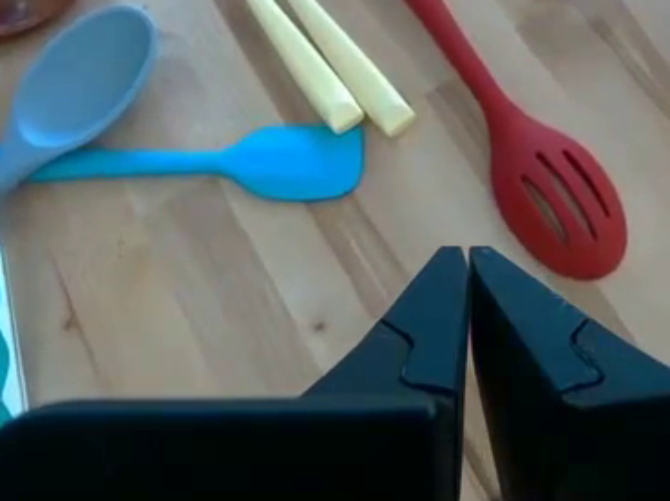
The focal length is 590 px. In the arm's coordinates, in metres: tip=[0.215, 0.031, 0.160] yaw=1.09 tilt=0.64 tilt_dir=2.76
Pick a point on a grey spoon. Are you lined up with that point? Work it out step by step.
Grey spoon: pixel (64, 80)
Spot straight below the gripper: (472, 318)
Error right in the picture ≈ -0.200 m
Error up in the picture ≈ 0.112 m
Picture right, in the arm's axes = (cos(yaw), sin(yaw)) = (cos(1.09), sin(1.09)) = (0.462, 0.887)
Picture up, in the arm's axes = (-sin(yaw), cos(yaw)) = (-0.887, 0.462)
Move = error right * picture right + error up * picture up = -0.200 * (0.462, 0.887) + 0.112 * (-0.887, 0.462) = (-0.192, -0.126) m
New position = tip + move = (0.215, 0.031) + (-0.192, -0.126) = (0.023, -0.095) m
Distance to move = sqrt((-0.192)^2 + (-0.126)^2) = 0.230 m
Lined up (within 0.02 m)? 0.230 >= 0.02, so no
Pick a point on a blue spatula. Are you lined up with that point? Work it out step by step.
Blue spatula: pixel (234, 163)
Spot straight below the gripper: (472, 318)
Error right in the picture ≈ -0.116 m
Error up in the picture ≈ 0.074 m
Picture right, in the arm's axes = (cos(yaw), sin(yaw)) = (cos(1.09), sin(1.09)) = (0.462, 0.887)
Picture up, in the arm's axes = (-sin(yaw), cos(yaw)) = (-0.887, 0.462)
Move = error right * picture right + error up * picture up = -0.116 * (0.462, 0.887) + 0.074 * (-0.887, 0.462) = (-0.119, -0.069) m
New position = tip + move = (0.215, 0.031) + (-0.119, -0.069) = (0.096, -0.038) m
Distance to move = sqrt((-0.119)^2 + (-0.069)^2) = 0.138 m
Lined up (within 0.02 m)? 0.138 >= 0.02, so no
